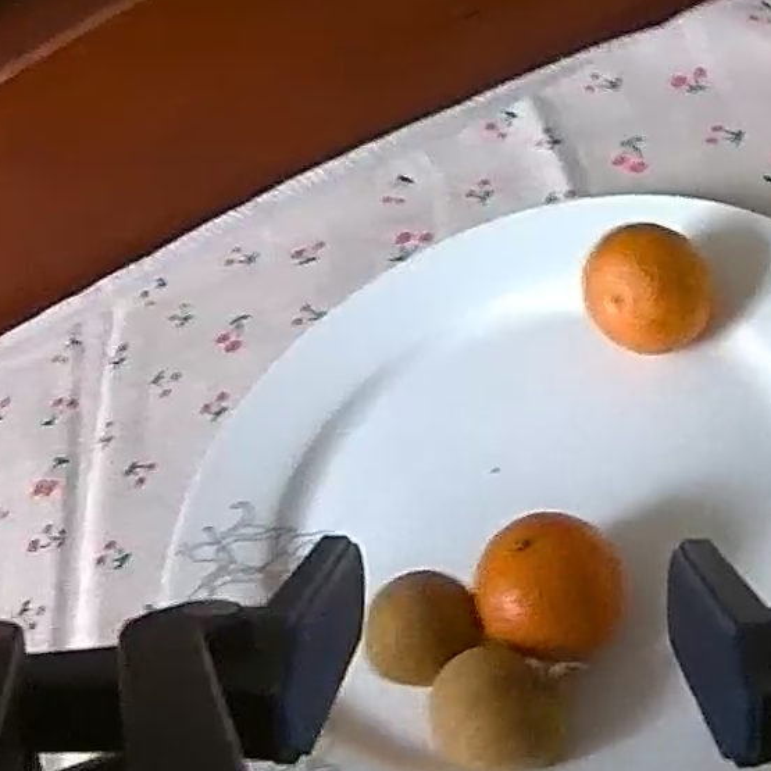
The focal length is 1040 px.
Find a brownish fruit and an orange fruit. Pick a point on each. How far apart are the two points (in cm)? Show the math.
Brownish fruit: at (496, 710), depth ≈ 20.0 cm
Orange fruit: at (550, 578), depth ≈ 21.4 cm
Difference in the image plane ≈ 2.7 cm
Depth difference = 21.4 - 20.0 = 1.4 cm
Straight-line distance = √(difference in the image plane² + depth difference²) = √(2.7² + 1.4²) = 3.0 cm
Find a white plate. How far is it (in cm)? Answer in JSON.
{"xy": [457, 396], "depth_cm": 29.8}
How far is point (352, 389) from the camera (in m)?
0.311
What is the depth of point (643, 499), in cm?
25.0
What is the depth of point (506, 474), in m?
0.272
